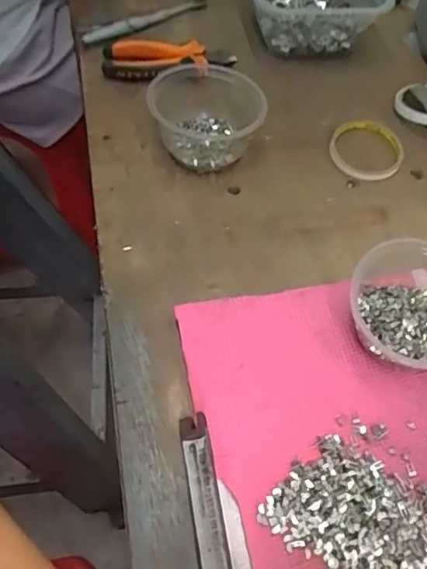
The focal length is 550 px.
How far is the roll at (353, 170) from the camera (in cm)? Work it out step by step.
Opposite edges: (329, 150), (403, 151)
Physical size ≈ 8.4 cm
Apparent size = sqrt((403 - 329)^2 + (151 - 150)^2) = 74 px
Depth = focal length * physical size / apparent size = 550 * 8.4 / 74 = 62.4 cm
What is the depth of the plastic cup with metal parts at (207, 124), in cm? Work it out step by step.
Opposite edges: (146, 104), (267, 104)
Physical size ≈ 12.6 cm
Apparent size = 267 - 146 = 121 px
Depth = focal length * physical size / apparent size = 550 * 12.6 / 121 = 57.3 cm
